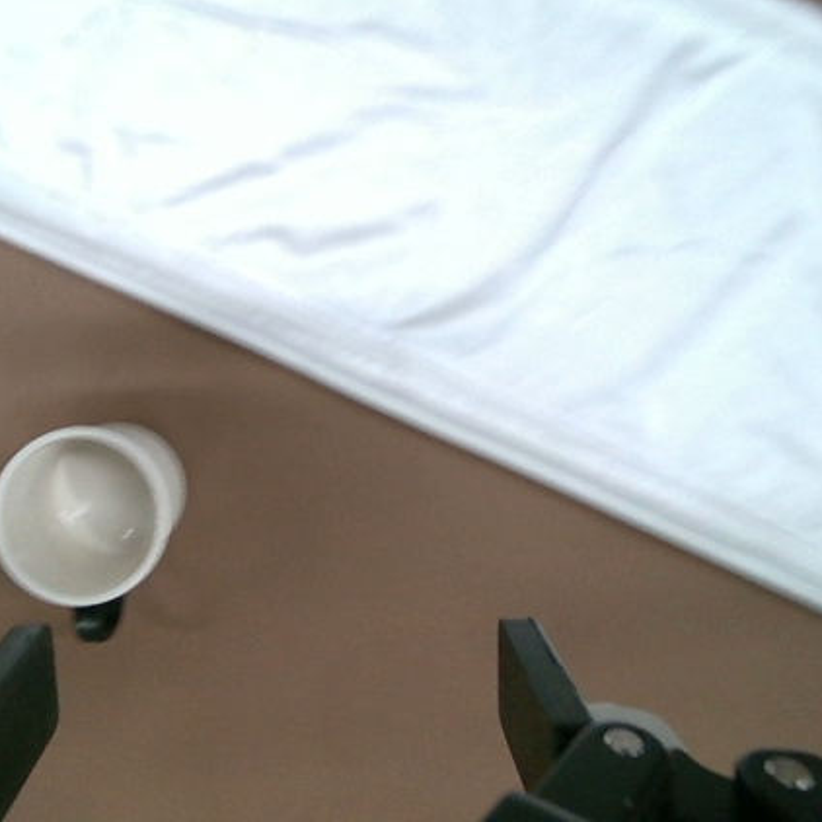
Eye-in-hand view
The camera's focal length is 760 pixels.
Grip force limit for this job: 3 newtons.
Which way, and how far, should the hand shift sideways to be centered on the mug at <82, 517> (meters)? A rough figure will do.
left: 0.14 meters

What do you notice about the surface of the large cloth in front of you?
The cloth has soft wrinkles and creases running across it.

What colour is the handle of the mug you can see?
The mug's handle is black.

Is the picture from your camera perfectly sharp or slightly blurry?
Blurry

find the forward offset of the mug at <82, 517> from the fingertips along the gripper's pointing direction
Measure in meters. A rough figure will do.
0.29 meters

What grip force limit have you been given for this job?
My grip force limit for this job is 3 newtons.

